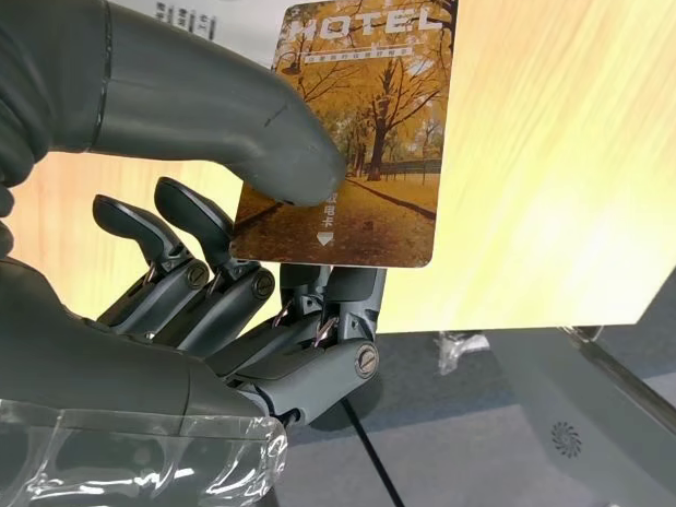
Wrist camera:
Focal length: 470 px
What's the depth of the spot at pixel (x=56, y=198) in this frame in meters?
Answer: 0.203 metres
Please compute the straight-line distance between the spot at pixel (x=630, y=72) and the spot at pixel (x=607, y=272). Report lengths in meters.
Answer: 0.175 metres
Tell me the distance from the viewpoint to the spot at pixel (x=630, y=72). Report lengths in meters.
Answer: 0.296 metres
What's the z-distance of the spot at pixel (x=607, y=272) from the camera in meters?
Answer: 0.402 metres
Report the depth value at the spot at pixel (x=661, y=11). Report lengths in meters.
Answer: 0.282 metres
